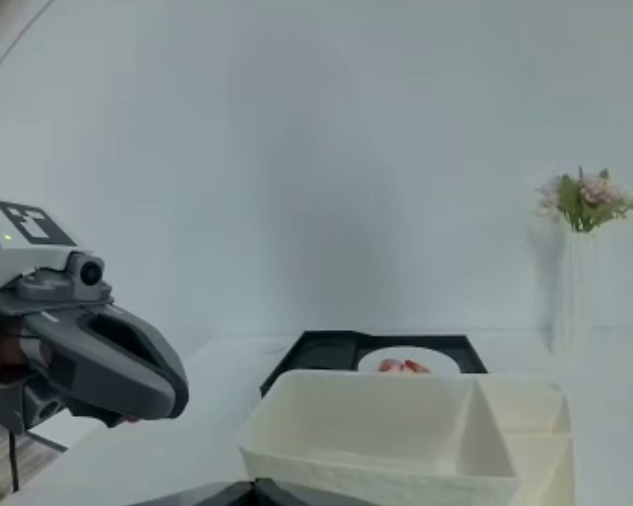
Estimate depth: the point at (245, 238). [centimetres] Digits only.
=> 65.0
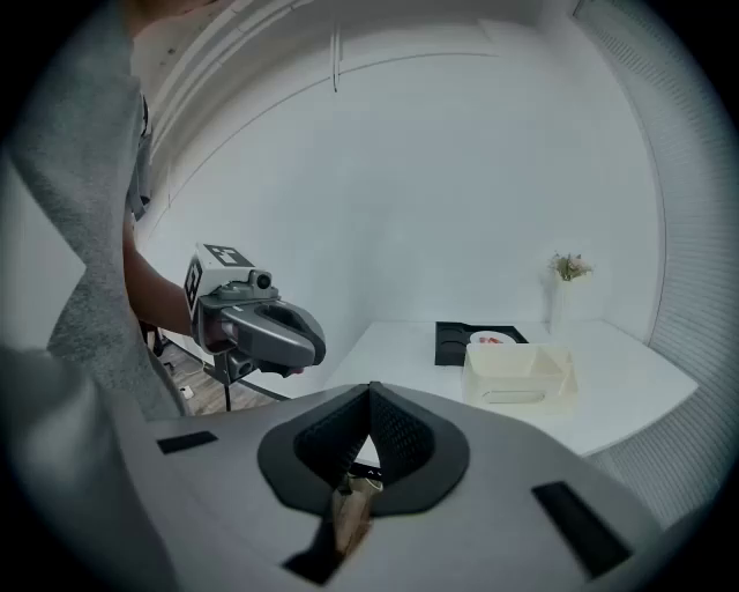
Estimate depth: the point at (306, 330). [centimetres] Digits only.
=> 16.8
